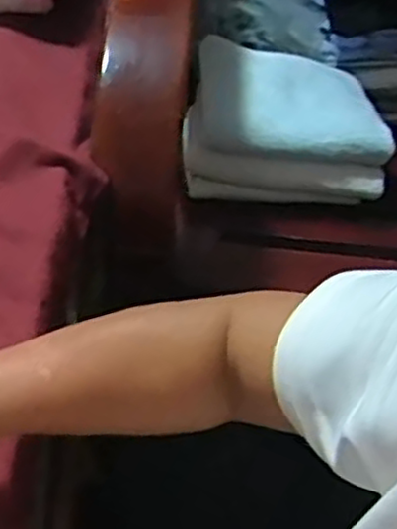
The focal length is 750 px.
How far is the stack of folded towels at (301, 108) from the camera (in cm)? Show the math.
Opposite edges: (181, 142), (395, 142)
Actual size ≈ 22.8 cm
Size in pixels = 395 - 181 = 214 px
Depth = focal length · actual size / size in pixels = 750 · 22.8 / 214 = 79.9 cm
